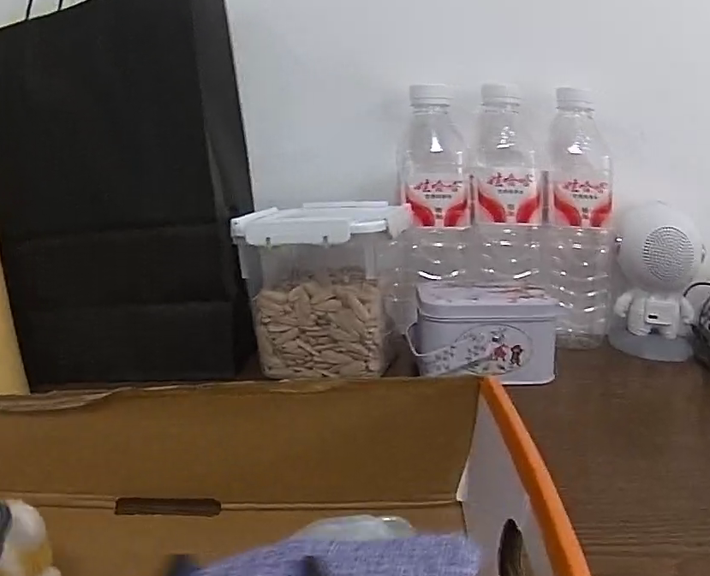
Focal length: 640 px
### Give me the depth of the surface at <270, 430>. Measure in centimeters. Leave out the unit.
30.1

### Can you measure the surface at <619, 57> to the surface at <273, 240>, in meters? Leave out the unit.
0.371

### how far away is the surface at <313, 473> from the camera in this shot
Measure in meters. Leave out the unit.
0.306

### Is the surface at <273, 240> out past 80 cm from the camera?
Nope

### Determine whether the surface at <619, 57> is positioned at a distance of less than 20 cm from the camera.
Nope

